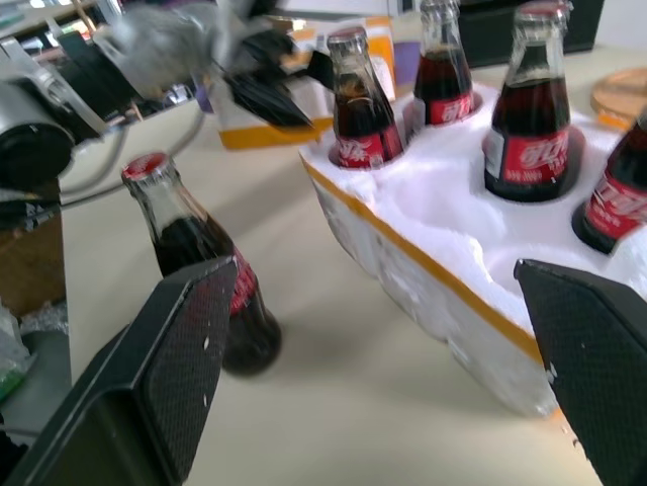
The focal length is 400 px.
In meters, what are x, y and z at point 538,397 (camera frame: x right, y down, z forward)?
(0.122, 0.087, 0.222)

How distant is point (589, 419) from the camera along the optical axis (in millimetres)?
73

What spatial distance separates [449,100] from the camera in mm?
317

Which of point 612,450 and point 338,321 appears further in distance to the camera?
point 338,321

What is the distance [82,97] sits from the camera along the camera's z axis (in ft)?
0.971

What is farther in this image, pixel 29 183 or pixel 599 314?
pixel 29 183

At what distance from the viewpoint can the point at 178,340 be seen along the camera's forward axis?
0.216 ft

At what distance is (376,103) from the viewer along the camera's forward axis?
0.292 metres

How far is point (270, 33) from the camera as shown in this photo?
0.297 m

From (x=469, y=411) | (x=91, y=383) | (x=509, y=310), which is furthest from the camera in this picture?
(x=469, y=411)

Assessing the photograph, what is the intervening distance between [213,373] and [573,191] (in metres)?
0.263

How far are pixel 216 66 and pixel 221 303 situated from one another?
0.284 m

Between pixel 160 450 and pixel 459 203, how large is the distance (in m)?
0.263

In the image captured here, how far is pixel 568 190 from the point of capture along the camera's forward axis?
26.2 centimetres

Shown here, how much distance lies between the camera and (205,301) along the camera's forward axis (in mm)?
78

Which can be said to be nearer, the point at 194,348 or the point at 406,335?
the point at 194,348

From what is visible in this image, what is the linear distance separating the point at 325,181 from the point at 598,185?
17.5 cm

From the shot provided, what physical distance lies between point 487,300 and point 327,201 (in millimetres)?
176

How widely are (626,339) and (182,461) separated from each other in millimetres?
75

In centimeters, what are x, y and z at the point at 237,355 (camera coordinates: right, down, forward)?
(-5.9, 8.1, 28.3)

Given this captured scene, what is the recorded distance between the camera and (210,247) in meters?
0.241

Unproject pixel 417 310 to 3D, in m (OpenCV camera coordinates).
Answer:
(0.067, 0.048, 0.277)

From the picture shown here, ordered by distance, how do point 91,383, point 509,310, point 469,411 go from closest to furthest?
1. point 91,383
2. point 509,310
3. point 469,411
